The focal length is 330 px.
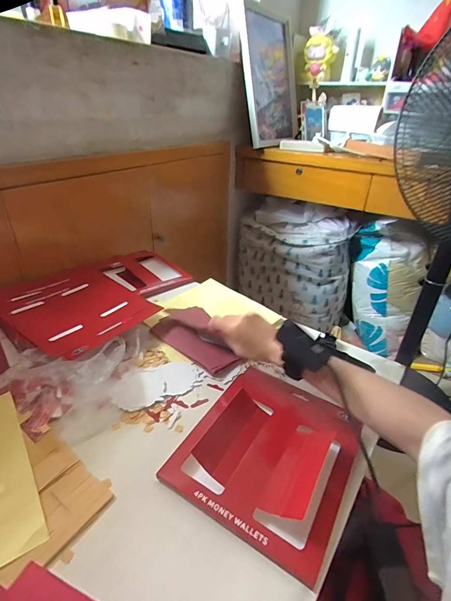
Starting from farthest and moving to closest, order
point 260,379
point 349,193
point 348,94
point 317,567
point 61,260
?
point 348,94
point 349,193
point 61,260
point 260,379
point 317,567

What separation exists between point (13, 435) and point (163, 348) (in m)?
0.25

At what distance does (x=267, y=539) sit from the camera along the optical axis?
1.122ft

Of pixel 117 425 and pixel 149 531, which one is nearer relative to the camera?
pixel 149 531

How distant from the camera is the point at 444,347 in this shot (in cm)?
133.2

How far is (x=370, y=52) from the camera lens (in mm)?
1321

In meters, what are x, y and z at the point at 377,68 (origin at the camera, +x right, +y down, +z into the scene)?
(0.590, -0.898, 1.290)

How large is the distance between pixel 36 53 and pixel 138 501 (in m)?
0.80

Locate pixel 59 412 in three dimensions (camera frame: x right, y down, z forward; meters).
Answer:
(-0.228, 0.153, 0.457)

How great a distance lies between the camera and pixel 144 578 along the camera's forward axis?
316 mm

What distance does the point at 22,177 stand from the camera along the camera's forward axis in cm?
70.2

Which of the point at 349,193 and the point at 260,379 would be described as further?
the point at 349,193

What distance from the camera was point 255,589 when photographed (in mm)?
316

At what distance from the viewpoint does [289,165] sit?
4.219 ft

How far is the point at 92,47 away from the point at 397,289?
1.23 m

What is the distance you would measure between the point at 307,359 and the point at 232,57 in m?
1.21

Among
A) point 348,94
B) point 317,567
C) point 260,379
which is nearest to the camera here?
point 317,567

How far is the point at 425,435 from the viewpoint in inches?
13.52

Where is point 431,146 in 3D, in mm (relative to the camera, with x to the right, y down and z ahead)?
(435, -325, 702)

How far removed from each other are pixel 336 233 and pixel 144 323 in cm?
90.0

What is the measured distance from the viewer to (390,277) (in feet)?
4.21

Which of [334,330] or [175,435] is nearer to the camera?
[175,435]

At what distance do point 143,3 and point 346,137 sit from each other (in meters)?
0.99
